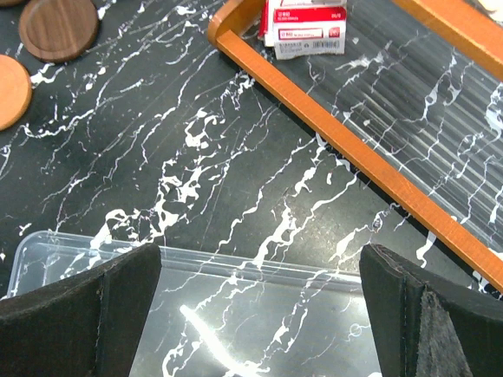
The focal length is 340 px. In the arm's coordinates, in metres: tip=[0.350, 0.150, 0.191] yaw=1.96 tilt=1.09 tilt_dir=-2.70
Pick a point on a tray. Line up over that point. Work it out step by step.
Tray: pixel (251, 337)
Going straight down, the gripper lands at: (283, 267)
Error right in the picture ≈ -0.029 m
Error up in the picture ≈ -0.063 m
Picture right, in the arm's axes = (cos(yaw), sin(yaw)) = (cos(1.96), sin(1.96)) = (-0.379, 0.925)
Picture up, in the arm's axes = (-sin(yaw), cos(yaw)) = (-0.925, -0.379)
Move = error right × picture right + error up × picture up = -0.029 × (-0.379, 0.925) + (-0.063) × (-0.925, -0.379) = (0.069, -0.003) m
New position = tip + move = (0.350, 0.150) + (0.069, -0.003) = (0.419, 0.147) m
Length of the move = √(0.069² + (-0.003)²) = 0.069 m
Lined up before the move (within 0.02 m)? 0.069 ≥ 0.02, so no
